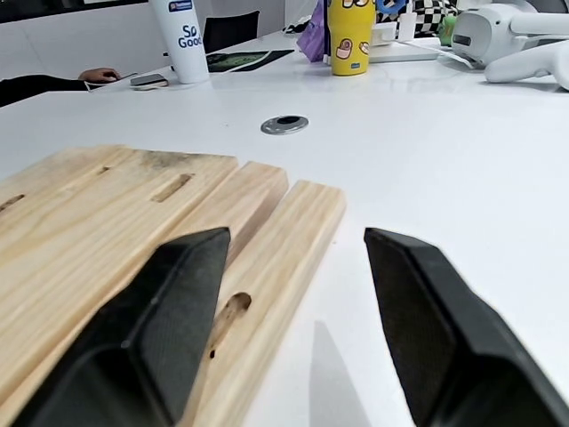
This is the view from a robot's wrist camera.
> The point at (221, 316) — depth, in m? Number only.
0.114
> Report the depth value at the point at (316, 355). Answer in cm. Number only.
11.4
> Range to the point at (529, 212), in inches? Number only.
6.6
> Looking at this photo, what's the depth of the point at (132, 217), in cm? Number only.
16.8
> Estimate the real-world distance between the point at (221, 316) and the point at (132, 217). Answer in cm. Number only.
9.7
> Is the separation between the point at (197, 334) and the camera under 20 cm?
yes
